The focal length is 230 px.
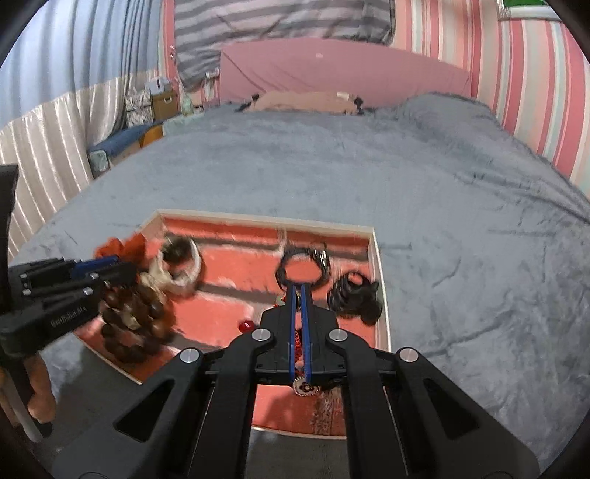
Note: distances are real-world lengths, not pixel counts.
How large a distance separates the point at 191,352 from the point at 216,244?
10.13 inches

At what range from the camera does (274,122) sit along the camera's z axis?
925 millimetres

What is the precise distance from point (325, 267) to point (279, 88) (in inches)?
64.51

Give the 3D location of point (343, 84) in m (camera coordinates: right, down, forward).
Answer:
(0.350, -1.073, 1.353)

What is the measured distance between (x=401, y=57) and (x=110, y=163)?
7.354ft

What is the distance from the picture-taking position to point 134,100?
131.1cm

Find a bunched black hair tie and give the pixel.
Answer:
(354, 295)

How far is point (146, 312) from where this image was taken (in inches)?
7.22

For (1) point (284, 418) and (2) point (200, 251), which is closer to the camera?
(1) point (284, 418)

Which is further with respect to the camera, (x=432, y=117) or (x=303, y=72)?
(x=303, y=72)

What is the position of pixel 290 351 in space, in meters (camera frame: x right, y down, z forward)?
(-0.002, 0.041, 0.073)

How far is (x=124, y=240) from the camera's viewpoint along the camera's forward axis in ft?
1.031

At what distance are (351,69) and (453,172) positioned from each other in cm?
124.2

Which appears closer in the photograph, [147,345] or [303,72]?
[147,345]

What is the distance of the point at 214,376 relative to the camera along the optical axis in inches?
2.47

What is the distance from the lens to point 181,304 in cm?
22.8

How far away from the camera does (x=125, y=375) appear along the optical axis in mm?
142

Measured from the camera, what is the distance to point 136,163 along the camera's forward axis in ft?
2.006
